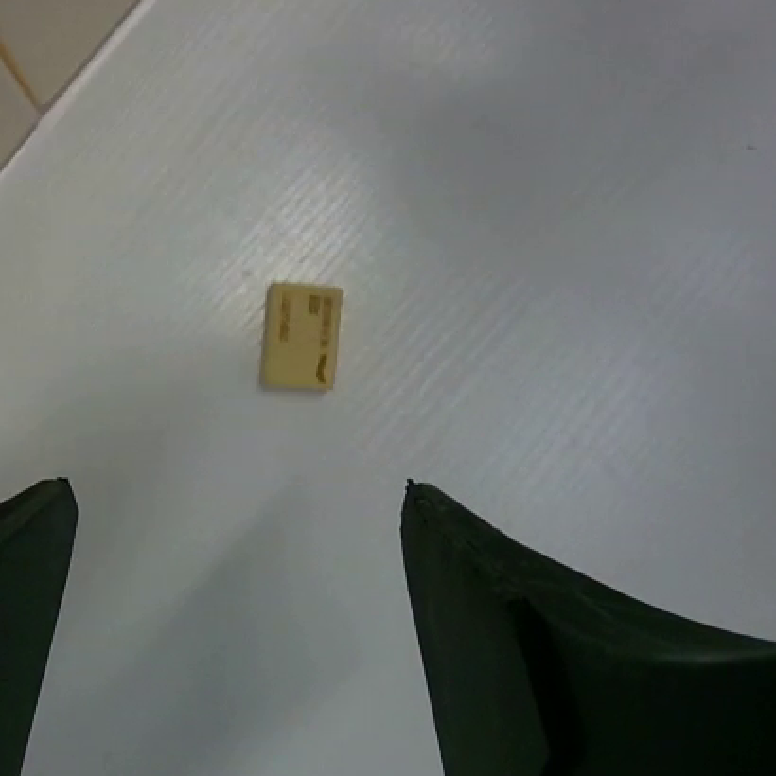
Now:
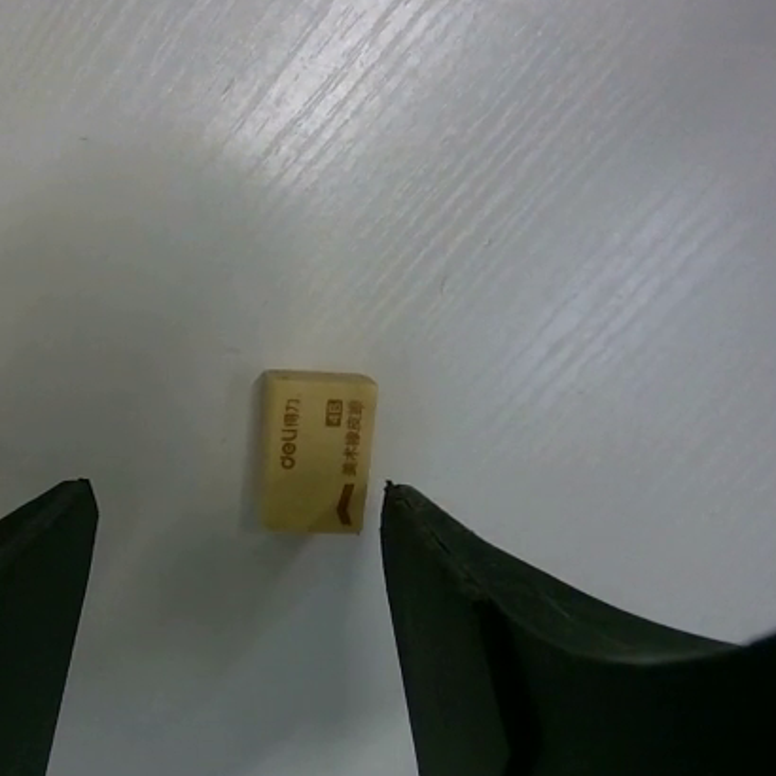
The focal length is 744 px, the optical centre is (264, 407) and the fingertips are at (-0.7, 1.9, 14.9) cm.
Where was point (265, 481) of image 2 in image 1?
[268, 353]
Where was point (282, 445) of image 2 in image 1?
[280, 326]
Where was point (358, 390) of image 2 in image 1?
[329, 292]
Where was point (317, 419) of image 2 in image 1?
[302, 308]
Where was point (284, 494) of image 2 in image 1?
[279, 361]
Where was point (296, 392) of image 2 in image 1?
[288, 290]
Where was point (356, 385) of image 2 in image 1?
[328, 290]
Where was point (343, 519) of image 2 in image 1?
[320, 379]
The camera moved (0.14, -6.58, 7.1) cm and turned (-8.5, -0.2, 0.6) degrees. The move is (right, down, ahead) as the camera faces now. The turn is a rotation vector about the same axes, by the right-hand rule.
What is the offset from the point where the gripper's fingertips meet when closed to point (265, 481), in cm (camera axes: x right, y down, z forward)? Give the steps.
In image 1: (268, 353)
Lens distortion: small
Without the rotation = (268, 353) rotated by (8.5, 0.2, -0.6) degrees = (270, 240)
Shift in y = 240 - 481 = -241 px
Pixels from centre = 240 - 407 = -167 px
Depth = (focal length * move down - pixels from centre * move ahead) / shift = (744 * (-6.58) - (-167) * 7.1) / (-241) = (-4895.52 - (-1185.7)) / (-241) = -3709.82 / (-241) = 15.4 cm
Right of the camera = (x - centre x) * depth / focal length = (265 - 264) * 15.4 / 744 = 0.0 cm
Down from the camera = (y - centre y) * depth / focal length = (481 - 407) * 15.4 / 744 = 1.5 cm
Offset = (right, down, depth) - fingertips = (0.0, 1.5, 15.4) - (-0.7, 1.9, 14.9) = (0.7, -0.4, 0.5) cm
If I closed now, would that point be between the fingertips? maybe
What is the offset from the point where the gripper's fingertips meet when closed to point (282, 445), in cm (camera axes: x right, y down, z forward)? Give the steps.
In image 1: (280, 326)
Lens distortion: small
Without the rotation = (280, 326) rotated by (8.5, 0.2, -0.6) degrees = (282, 211)
Shift in y = 211 - 445 = -234 px
Pixels from centre = 211 - 407 = -196 px
Depth = (focal length * move down - pixels from centre * move ahead) / shift = (744 * (-6.58) - (-196) * 7.1) / (-234) = (-4895.52 - (-1391.6)) / (-234) = -3503.92 / (-234) = 15.0 cm
Right of the camera = (x - centre x) * depth / focal length = (282 - 264) * 15.0 / 744 = 0.4 cm
Down from the camera = (y - centre y) * depth / focal length = (445 - 407) * 15.0 / 744 = 0.8 cm
Offset = (right, down, depth) - fingertips = (0.4, 0.8, 15.0) - (-0.7, 1.9, 14.9) = (1.1, -1.1, 0.1) cm
If I closed now, would that point be between the fingertips? maybe
